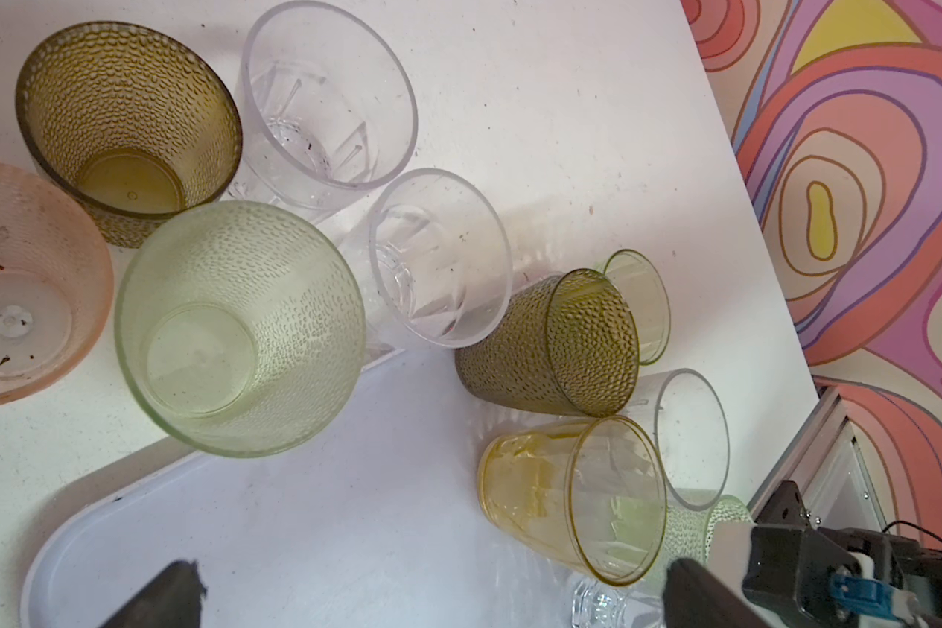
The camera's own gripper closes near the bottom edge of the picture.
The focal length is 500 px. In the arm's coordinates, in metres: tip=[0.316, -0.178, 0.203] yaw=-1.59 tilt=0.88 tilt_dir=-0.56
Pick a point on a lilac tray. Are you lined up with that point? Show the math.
Lilac tray: pixel (332, 566)
Going straight down, the gripper lands at: (221, 506)
Error right in the picture ~ 0.061 m
Error up in the picture ~ -0.032 m
Picture right, in the arm's axes = (cos(yaw), sin(yaw)) = (cos(-1.59), sin(-1.59)) = (-0.019, -1.000)
Picture up, in the arm's axes = (-sin(yaw), cos(yaw)) = (1.000, -0.019)
Move = error right * picture right + error up * picture up = 0.061 * (-0.019, -1.000) + (-0.032) * (1.000, -0.019) = (-0.033, -0.060) m
Target = tip + move = (0.316, -0.178) + (-0.033, -0.060) = (0.283, -0.238) m
Length of the move = sqrt((-0.033)**2 + (-0.060)**2) = 0.068 m
Lined up (within 0.02 m)? 0.068 >= 0.02, so no
